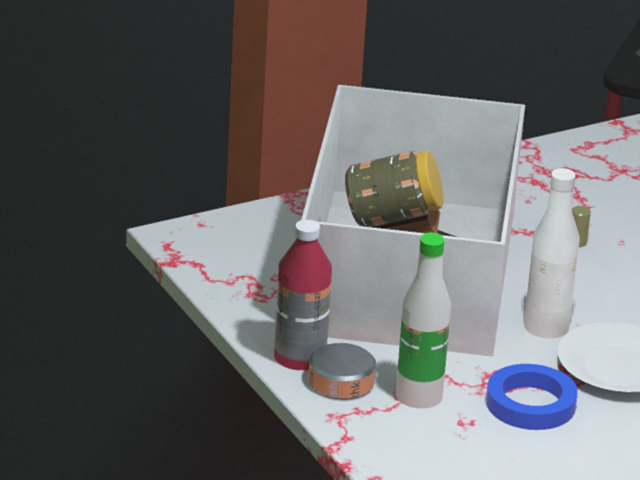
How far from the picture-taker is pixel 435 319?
348.2 centimetres

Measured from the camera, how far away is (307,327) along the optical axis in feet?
11.727

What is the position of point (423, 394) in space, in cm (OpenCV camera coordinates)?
(13.0, 19.3, 353.7)

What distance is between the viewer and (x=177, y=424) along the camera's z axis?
5143 millimetres

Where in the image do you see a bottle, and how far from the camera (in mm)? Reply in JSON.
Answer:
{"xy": [424, 330], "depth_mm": 3488}

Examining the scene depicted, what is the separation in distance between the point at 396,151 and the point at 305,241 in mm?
457

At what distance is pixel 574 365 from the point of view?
11.906 ft

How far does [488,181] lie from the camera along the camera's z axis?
3.959 m

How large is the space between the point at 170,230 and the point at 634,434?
2.446 feet

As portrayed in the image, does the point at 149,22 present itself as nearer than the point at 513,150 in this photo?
No

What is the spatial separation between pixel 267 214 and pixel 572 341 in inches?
20.10

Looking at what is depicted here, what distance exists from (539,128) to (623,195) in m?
2.153

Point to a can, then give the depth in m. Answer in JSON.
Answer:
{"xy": [342, 371], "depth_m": 3.548}

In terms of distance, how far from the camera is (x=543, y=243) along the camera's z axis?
3.637 meters

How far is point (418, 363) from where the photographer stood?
3.514 meters

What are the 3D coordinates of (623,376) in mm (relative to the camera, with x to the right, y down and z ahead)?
(390, 175, 3628)

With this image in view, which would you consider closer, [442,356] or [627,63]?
[442,356]

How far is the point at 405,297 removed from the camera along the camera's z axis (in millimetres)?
3498
